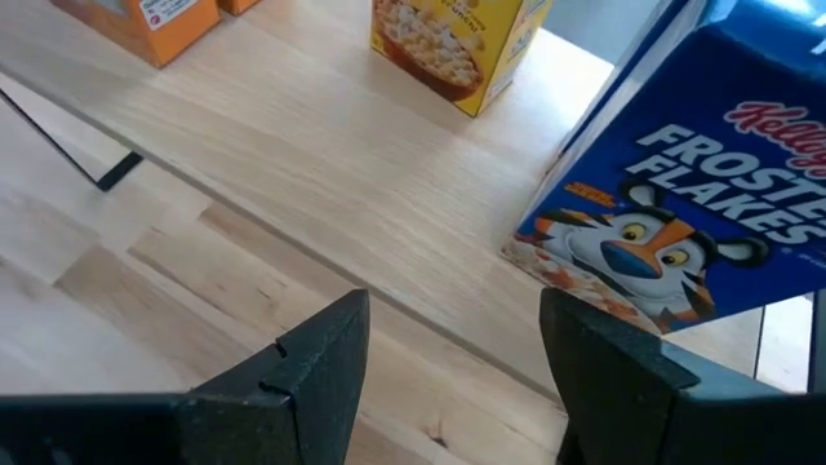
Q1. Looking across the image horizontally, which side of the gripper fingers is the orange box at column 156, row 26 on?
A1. left

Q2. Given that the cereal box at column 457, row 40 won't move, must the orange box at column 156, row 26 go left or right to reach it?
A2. right

